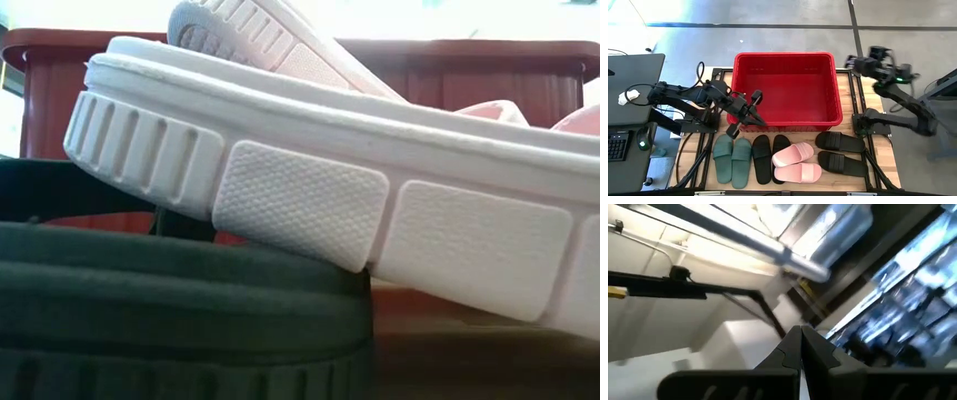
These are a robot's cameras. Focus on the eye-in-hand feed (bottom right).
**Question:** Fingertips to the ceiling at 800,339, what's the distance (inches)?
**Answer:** ~1.0 in

